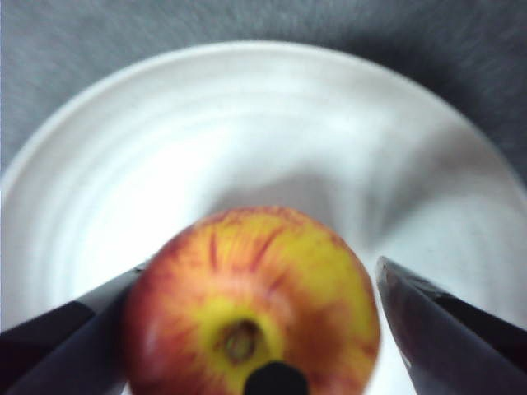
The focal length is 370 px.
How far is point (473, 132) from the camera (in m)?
0.118
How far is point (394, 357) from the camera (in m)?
0.148
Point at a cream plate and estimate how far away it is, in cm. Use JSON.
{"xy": [196, 132], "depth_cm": 13.2}
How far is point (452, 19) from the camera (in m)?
0.131
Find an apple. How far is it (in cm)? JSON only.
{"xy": [255, 287], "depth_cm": 8.5}
